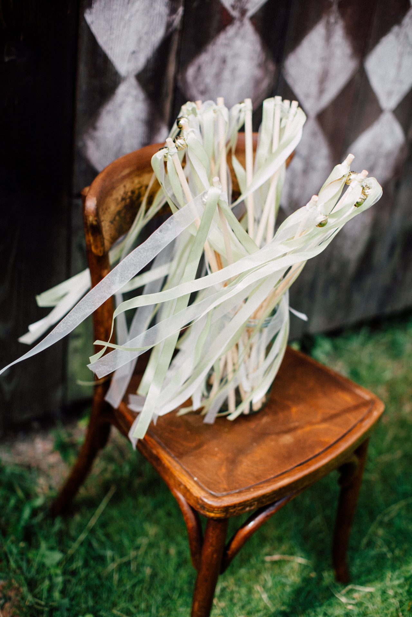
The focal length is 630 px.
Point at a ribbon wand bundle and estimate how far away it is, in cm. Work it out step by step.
Location: (215, 265)
Endpoints: (134, 435), (292, 102)
Span in pixels = √((292 − 134)² + (435 − 102)²) = 369 px
Actual span ≈ 43.2 cm
Distance = focal length × actual span ÷ span in pixels = 630 × 43.2 ÷ 369 = 73.8 cm
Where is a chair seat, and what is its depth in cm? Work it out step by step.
Location: (262, 440)
Endpoints: (160, 473), (381, 403)
Span in pixels = √((381 − 160)² + (473 − 403)²) = 232 px
Actual span ≈ 30.0 cm
Distance = focal length × actual span ÷ span in pixels = 630 × 30.0 ÷ 232 = 81.5 cm
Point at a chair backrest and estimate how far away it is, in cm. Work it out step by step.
Location: (122, 211)
Endpoints: (94, 335), (163, 144)
Span in pixels = √((163 − 94)² + (335 − 144)²) = 203 px
Actual span ≈ 25.1 cm
Distance = focal length × actual span ÷ span in pixels = 630 × 25.1 ÷ 203 = 77.9 cm
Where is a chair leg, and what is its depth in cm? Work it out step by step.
Location: (347, 509)
Endpoints: (336, 578), (366, 439)
Span in pixels = √((366 − 336)² + (578 − 439)²) = 142 px
Actual span ≈ 21.3 cm
Distance = focal length × actual span ÷ span in pixels = 630 × 21.3 ÷ 142 = 94.5 cm
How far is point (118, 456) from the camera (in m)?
1.204
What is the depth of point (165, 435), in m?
0.812
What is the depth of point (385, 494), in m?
1.192
